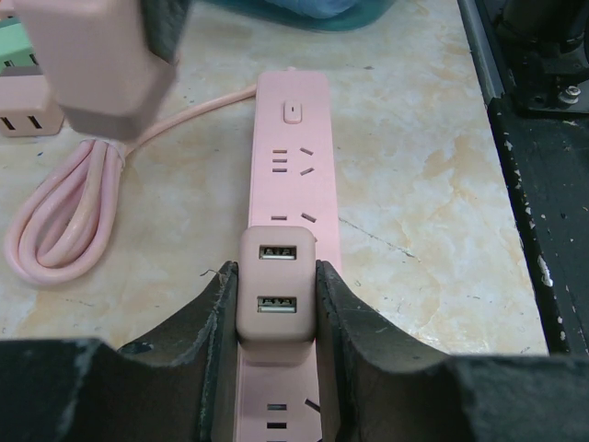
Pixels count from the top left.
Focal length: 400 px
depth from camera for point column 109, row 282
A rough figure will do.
roughly 209 mm
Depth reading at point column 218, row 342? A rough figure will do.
roughly 78 mm
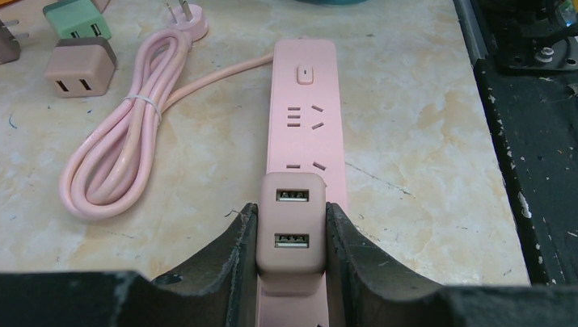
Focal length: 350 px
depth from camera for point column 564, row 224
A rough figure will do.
roughly 206 mm
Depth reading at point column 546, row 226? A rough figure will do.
roughly 205 mm
